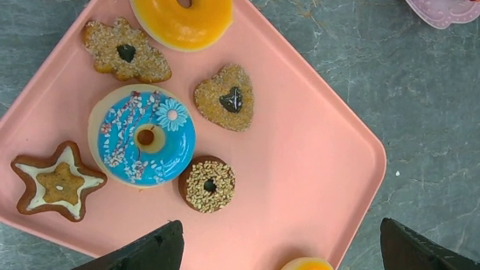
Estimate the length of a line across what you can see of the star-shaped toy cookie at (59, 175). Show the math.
Actual span ≈ 4.3 cm
Edges: (56, 149), (64, 217)
Span in pixels = sqrt((64 - 56)^2 + (217 - 149)^2) = 68 px
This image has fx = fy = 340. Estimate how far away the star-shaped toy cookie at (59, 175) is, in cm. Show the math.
Depth = focal length * actual span / span in pixels = 340 * 4.3 / 68 = 21.5 cm
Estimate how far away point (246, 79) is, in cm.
27.6
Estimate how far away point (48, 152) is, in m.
0.22
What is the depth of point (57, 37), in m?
0.21
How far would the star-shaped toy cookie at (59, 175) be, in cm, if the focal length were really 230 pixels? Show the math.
Depth = focal length * actual span / span in pixels = 230 * 4.3 / 68 = 14.5 cm
